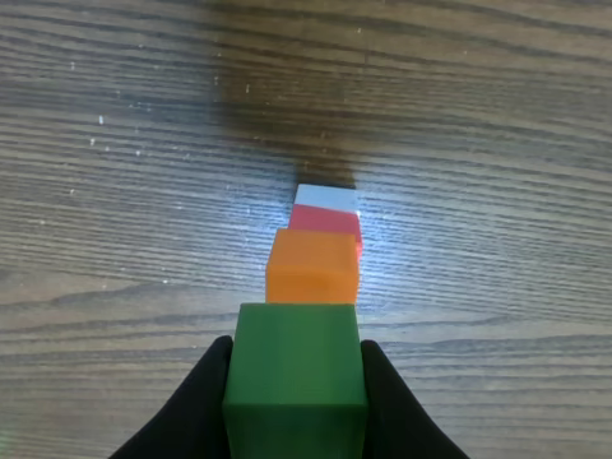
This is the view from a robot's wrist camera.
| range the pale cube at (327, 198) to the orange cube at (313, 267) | 5.9 cm. |
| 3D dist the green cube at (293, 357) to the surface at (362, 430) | 1.9 cm. |
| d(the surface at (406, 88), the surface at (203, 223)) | 10.7 cm. |
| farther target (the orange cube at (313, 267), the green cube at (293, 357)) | The orange cube. |
